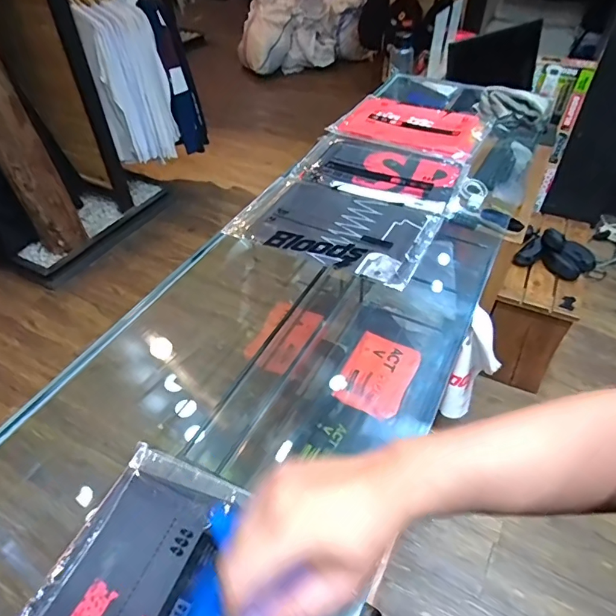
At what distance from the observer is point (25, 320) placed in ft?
7.713

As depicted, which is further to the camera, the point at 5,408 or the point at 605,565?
the point at 5,408

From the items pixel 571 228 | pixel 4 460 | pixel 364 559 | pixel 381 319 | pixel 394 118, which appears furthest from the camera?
pixel 571 228

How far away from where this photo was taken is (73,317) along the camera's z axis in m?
2.358

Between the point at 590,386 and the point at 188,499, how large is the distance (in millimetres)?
2104

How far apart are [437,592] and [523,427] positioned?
4.498 ft

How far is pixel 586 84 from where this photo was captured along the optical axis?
1.984m

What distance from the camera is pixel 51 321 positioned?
2.341m

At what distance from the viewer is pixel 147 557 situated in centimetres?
38.2

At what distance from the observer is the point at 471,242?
4.596 ft

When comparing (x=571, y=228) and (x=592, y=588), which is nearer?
(x=592, y=588)

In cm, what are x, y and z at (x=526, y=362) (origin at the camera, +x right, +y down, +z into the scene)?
(93.2, 23.3, 192.9)

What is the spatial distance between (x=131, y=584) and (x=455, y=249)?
1.309 metres

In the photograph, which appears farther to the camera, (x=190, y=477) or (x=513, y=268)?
(x=513, y=268)

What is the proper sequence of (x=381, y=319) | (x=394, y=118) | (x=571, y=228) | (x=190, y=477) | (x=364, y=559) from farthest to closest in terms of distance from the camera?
(x=571, y=228)
(x=381, y=319)
(x=394, y=118)
(x=190, y=477)
(x=364, y=559)

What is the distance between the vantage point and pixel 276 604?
30.7cm

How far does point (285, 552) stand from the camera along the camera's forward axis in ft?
0.992

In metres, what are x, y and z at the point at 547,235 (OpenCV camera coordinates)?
(0.905, -0.272, 1.708)

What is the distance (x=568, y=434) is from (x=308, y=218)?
0.492 meters

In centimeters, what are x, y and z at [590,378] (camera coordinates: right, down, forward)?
(125.7, 31.3, 201.3)

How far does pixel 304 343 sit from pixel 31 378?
132.0cm

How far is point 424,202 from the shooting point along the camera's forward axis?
2.509ft

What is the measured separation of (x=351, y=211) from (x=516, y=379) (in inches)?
61.96
